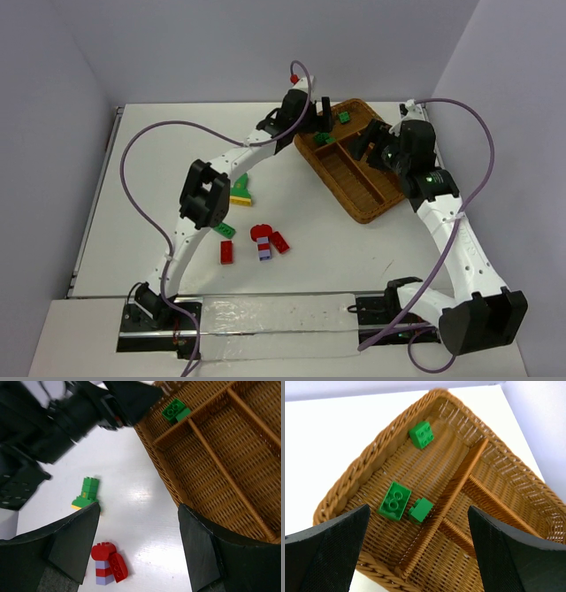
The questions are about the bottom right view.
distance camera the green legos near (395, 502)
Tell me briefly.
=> The camera sees the green legos near (395, 502) at a depth of 0.238 m.
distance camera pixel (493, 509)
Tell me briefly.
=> The camera sees pixel (493, 509) at a depth of 0.306 m.
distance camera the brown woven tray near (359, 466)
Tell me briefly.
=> The camera sees the brown woven tray near (359, 466) at a depth of 0.200 m.
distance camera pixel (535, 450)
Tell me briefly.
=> The camera sees pixel (535, 450) at a depth of 0.452 m.
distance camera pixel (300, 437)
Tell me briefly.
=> The camera sees pixel (300, 437) at a depth of 0.234 m.
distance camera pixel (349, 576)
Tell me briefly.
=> The camera sees pixel (349, 576) at a depth of 0.113 m.
